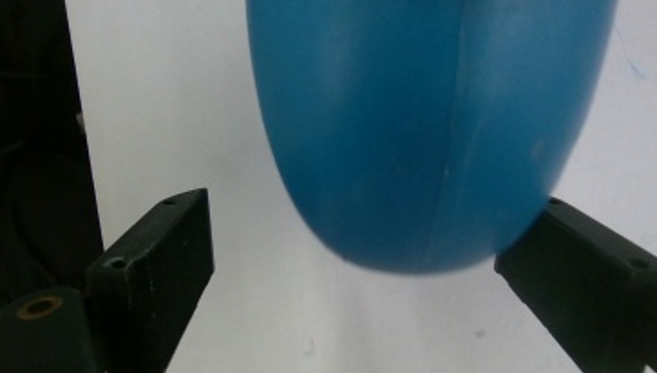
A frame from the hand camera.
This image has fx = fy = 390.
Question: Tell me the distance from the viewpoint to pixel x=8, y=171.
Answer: Approx. 32.7 centimetres

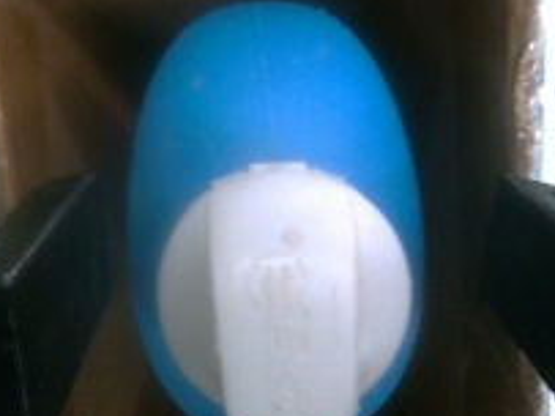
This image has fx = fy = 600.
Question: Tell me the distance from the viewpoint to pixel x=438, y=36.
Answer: Approx. 13.2 centimetres

